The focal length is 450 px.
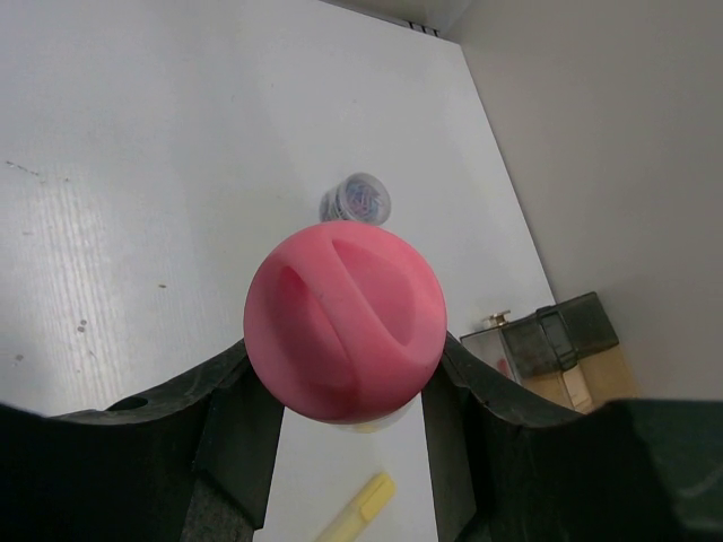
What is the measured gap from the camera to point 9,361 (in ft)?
0.95

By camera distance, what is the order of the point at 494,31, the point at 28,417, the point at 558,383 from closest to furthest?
1. the point at 28,417
2. the point at 558,383
3. the point at 494,31

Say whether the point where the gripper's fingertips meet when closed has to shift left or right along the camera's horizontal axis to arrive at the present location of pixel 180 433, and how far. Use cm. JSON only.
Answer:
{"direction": "left", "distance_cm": 2.2}

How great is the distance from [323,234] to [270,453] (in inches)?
2.61

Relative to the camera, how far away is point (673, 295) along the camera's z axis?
561mm

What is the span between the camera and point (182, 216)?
0.39m

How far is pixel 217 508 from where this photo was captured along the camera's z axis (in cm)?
7.9

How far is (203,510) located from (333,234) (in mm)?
54

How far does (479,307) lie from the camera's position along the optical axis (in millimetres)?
579

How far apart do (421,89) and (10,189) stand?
20.61 inches

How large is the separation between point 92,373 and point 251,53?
368mm

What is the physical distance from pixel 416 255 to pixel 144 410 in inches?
2.27

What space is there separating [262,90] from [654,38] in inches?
18.95

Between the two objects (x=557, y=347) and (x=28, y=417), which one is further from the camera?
(x=557, y=347)

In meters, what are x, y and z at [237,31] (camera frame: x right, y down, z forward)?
(-0.150, -0.265, 0.493)

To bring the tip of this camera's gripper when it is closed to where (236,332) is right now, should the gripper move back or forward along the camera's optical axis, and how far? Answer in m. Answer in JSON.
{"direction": "forward", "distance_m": 0.234}

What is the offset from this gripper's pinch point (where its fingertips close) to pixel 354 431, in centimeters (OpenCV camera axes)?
(-1.0, 13.4, 26.4)

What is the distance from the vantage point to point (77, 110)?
0.37 m

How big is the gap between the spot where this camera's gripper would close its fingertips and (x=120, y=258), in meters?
0.28

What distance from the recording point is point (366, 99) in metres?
0.58

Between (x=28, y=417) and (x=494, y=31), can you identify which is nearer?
(x=28, y=417)

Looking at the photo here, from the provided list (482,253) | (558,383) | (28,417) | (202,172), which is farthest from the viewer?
(482,253)

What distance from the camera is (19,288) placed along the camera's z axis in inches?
12.03

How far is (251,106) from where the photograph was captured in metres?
0.47

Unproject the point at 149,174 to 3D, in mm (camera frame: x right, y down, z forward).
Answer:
(-193, -81, 384)

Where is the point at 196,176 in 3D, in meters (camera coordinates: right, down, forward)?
(-0.162, -0.084, 0.408)

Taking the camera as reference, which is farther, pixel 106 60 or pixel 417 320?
pixel 106 60
